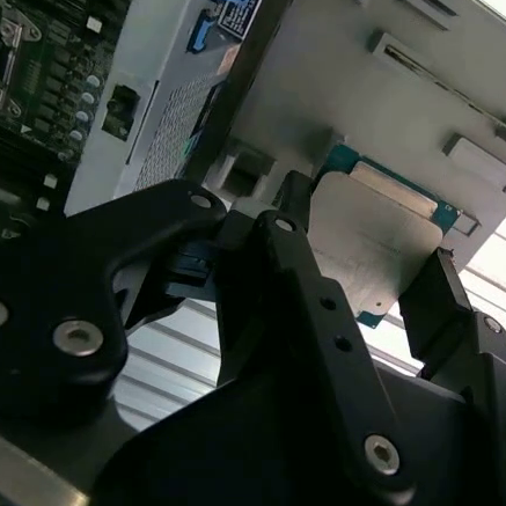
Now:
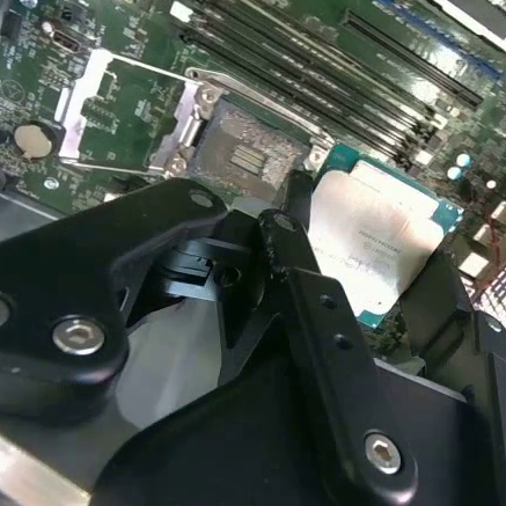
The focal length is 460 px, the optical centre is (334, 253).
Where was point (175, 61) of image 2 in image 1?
out of view
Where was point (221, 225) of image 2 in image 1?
on the gripper
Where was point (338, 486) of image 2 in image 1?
on the gripper
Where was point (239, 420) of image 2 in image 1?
on the gripper
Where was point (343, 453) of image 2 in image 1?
on the gripper
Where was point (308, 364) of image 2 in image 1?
on the gripper
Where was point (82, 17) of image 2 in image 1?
out of view
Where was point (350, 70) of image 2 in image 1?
out of view
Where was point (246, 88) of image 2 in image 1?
out of view
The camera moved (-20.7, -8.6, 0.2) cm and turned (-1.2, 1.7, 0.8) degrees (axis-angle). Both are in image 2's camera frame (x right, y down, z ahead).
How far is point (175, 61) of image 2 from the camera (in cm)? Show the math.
Match in image 1: out of view, so can't triangulate
Estimated depth ≈ 25.3 cm
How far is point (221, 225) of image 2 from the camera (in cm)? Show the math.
Match in image 1: it moves with the camera, so can't triangulate
Estimated depth ≈ 11.0 cm
